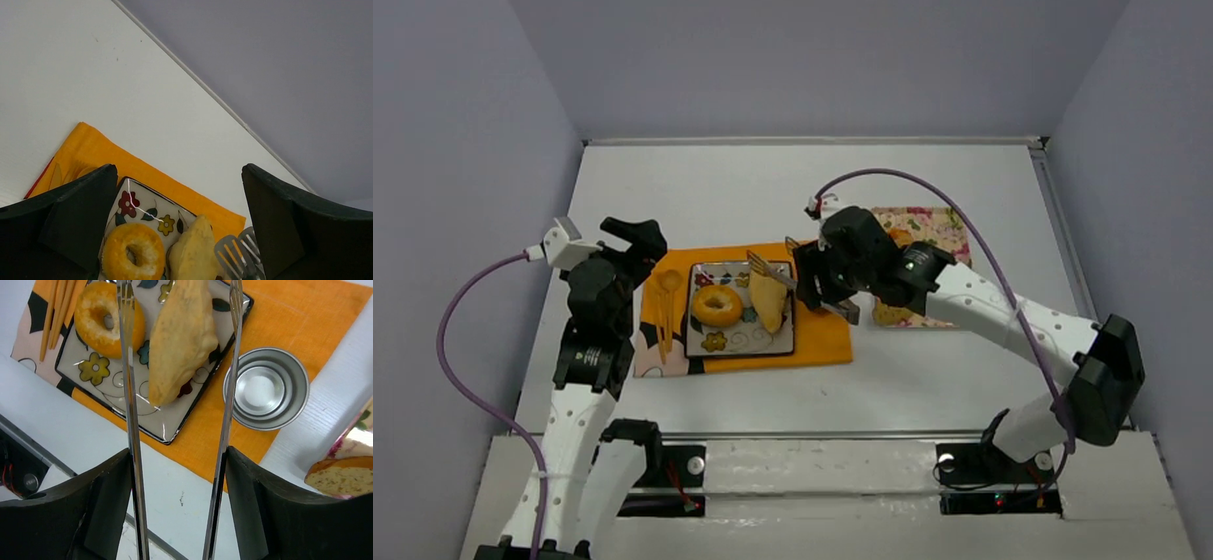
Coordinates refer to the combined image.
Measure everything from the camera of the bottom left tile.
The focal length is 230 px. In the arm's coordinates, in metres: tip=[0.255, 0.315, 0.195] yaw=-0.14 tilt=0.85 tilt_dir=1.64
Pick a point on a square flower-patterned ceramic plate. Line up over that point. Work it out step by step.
Square flower-patterned ceramic plate: at (102, 385)
Where the gripper would land: (211, 430)
Gap right in the image: about -0.151 m
Gap up in the image: about 0.064 m
Image right, in the arm's axes = (cos(yaw), sin(yaw)) = (cos(-0.14), sin(-0.14)) = (0.990, -0.140)
Image up, in the arm's axes = (-sin(yaw), cos(yaw)) = (0.140, 0.990)
Move = gap right * image right + gap up * image up = -0.151 * (0.990, -0.140) + 0.064 * (0.140, 0.990) = (-0.141, 0.085) m
New position = tip + move = (0.255, 0.315) + (-0.141, 0.085) = (0.114, 0.400) m
Distance to move = sqrt((-0.141)^2 + 0.085^2) = 0.165 m
Already lined up (within 0.02 m)? 0.165 >= 0.02, so no
